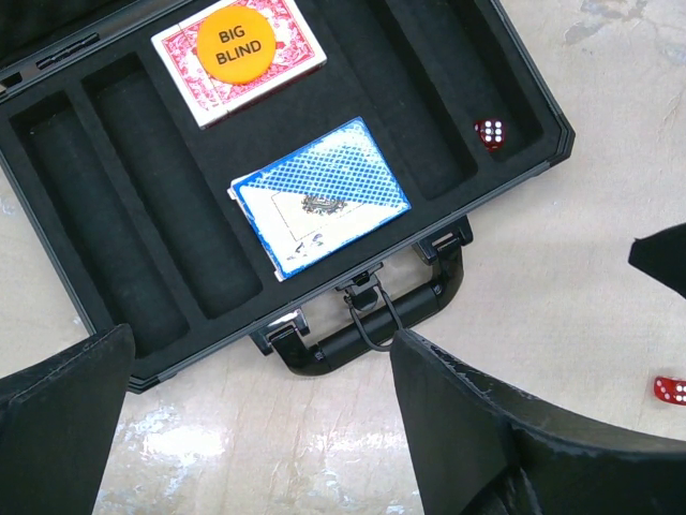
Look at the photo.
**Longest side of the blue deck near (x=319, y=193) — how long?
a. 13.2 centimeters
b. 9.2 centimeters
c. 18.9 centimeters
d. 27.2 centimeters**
b. 9.2 centimeters

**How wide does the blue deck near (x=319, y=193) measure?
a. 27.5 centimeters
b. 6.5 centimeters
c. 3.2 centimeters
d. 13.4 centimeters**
b. 6.5 centimeters

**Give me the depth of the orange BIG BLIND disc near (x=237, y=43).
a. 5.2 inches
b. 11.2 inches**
b. 11.2 inches

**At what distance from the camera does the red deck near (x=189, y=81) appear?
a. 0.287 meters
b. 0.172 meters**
a. 0.287 meters

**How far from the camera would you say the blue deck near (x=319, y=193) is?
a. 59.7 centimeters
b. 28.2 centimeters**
b. 28.2 centimeters

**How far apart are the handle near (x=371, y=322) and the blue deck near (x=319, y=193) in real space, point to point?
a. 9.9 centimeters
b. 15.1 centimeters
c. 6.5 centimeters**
a. 9.9 centimeters

